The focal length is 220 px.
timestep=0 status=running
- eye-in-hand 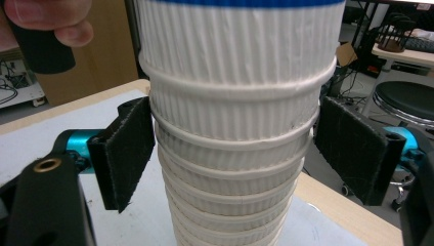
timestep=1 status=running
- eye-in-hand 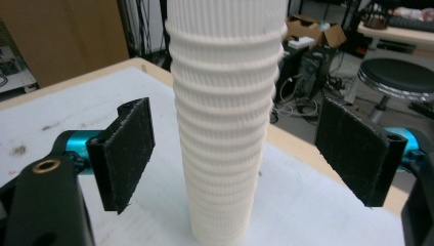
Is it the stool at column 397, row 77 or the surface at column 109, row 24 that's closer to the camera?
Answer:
stool at column 397, row 77
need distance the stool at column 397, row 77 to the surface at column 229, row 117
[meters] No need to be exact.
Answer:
1.1
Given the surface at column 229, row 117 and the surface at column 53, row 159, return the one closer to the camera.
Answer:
surface at column 53, row 159
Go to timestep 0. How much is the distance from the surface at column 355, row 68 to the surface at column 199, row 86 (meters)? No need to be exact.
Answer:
2.9
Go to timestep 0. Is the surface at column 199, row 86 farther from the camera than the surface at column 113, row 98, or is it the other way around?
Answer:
surface at column 113, row 98
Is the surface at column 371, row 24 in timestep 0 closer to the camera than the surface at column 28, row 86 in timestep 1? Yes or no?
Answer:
no
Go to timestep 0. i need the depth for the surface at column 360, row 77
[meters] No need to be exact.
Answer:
2.3
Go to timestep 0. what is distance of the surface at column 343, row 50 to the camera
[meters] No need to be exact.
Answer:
2.2
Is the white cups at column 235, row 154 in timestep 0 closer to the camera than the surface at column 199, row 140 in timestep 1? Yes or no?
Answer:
yes
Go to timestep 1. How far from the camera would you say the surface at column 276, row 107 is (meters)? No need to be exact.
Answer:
1.7
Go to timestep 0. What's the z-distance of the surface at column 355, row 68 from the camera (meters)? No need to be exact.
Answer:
2.5
